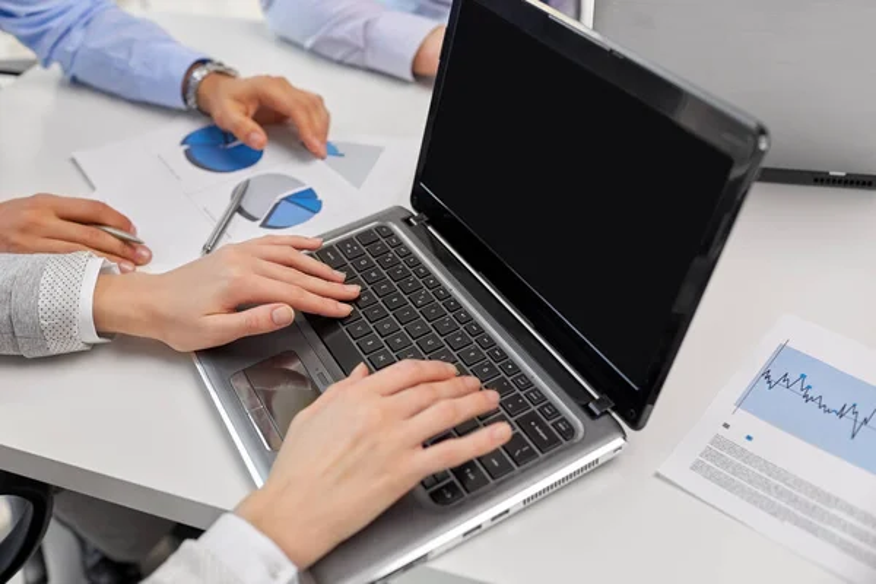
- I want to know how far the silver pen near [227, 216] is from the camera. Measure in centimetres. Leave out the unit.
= 113.5
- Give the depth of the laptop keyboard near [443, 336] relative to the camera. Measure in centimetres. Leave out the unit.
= 97.7
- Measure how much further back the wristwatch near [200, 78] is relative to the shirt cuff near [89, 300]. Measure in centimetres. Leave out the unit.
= 27.7
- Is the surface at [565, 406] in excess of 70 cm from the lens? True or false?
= True
